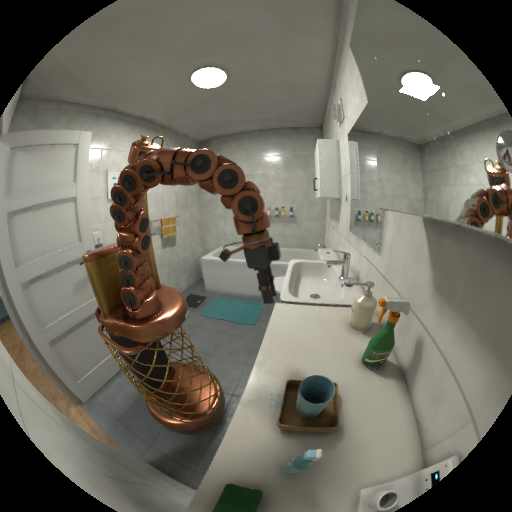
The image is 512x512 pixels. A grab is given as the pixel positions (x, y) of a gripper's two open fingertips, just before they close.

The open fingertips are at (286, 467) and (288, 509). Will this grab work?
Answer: No

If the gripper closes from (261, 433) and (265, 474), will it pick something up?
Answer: No

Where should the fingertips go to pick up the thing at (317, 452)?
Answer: [[305, 469], [311, 445]]

